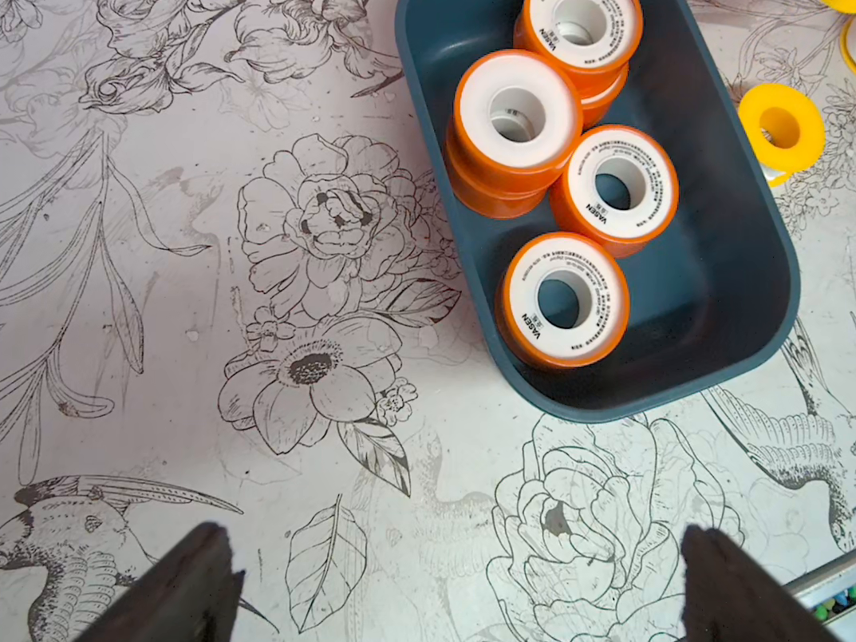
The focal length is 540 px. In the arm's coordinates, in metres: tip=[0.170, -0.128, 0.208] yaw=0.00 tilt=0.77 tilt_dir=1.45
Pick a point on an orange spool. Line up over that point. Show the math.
Orange spool: at (580, 13)
Spot straight below the gripper: (417, 471)
Offset right in the image ≈ 0.090 m
Offset up in the image ≈ 0.243 m
Image right, in the arm's axes = (cos(yaw), sin(yaw)) = (cos(0.00), sin(0.00)) = (1.000, 0.000)
Image up, in the arm's axes = (-sin(yaw), cos(yaw)) = (0.000, 1.000)
Move = offset right · image right + offset up · image up = 0.090 · (1.000, 0.000) + 0.243 · (0.000, 1.000) = (0.090, 0.243) m
Target = tip + move = (0.170, -0.128) + (0.090, 0.243) = (0.260, 0.115) m
Distance to move = √(0.090² + 0.243²) = 0.259 m
Lined up already (within 0.02 m)? 0.259 ≥ 0.02, so no
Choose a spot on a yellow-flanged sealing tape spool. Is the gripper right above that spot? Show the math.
Yellow-flanged sealing tape spool: at (783, 120)
Spot straight below the gripper: (417, 471)
Offset right in the image ≈ 0.229 m
Offset up in the image ≈ 0.197 m
Image right, in the arm's axes = (cos(yaw), sin(yaw)) = (cos(0.00), sin(0.00)) = (1.000, 0.000)
Image up, in the arm's axes = (-sin(yaw), cos(yaw)) = (0.000, 1.000)
Move = offset right · image right + offset up · image up = 0.229 · (1.000, 0.000) + 0.197 · (0.000, 1.000) = (0.229, 0.197) m
Target = tip + move = (0.170, -0.128) + (0.229, 0.197) = (0.399, 0.069) m
Distance to move = √(0.229² + 0.197²) = 0.302 m
Lined up (within 0.02 m)? 0.302 ≥ 0.02, so no
